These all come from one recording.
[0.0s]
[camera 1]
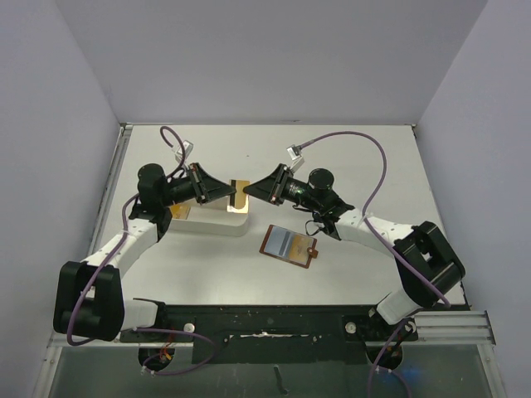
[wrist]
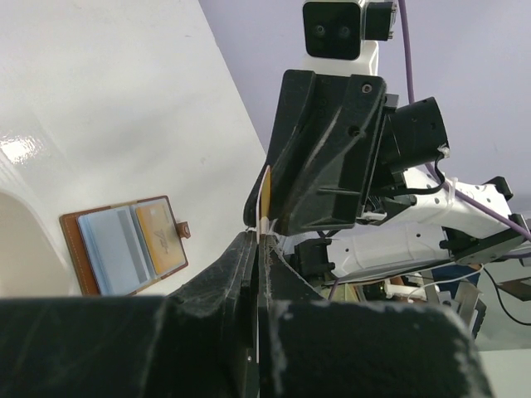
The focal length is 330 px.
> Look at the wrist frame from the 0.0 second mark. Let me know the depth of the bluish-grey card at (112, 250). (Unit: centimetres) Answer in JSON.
{"result_cm": 34.2}
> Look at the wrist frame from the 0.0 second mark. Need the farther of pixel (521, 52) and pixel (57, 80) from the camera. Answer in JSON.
{"result": "pixel (521, 52)"}
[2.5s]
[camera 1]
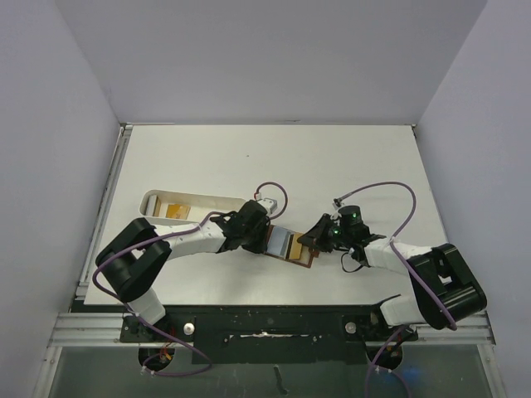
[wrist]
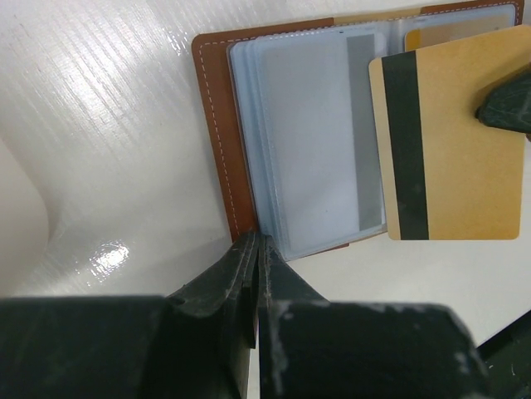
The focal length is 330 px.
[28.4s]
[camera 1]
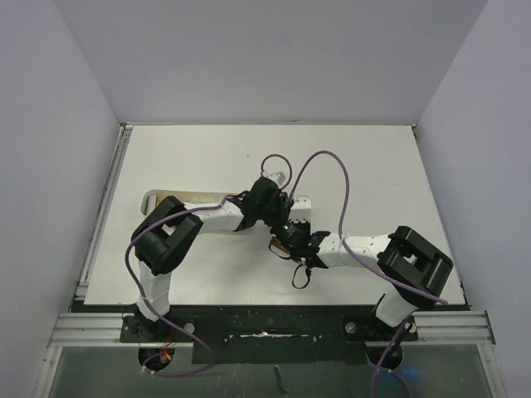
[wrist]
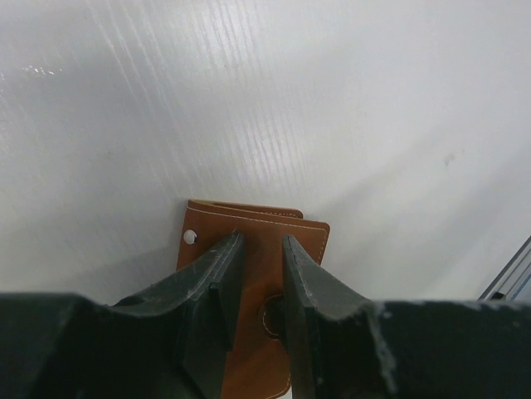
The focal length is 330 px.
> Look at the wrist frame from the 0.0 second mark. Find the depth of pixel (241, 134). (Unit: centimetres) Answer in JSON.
{"result_cm": 74.6}
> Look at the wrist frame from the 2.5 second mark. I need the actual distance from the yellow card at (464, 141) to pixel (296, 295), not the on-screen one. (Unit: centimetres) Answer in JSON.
{"result_cm": 10.2}
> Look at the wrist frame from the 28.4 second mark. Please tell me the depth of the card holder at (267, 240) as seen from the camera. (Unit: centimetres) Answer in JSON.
{"result_cm": 15.9}
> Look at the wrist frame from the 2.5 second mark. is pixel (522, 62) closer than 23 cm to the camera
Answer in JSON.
{"result": true}
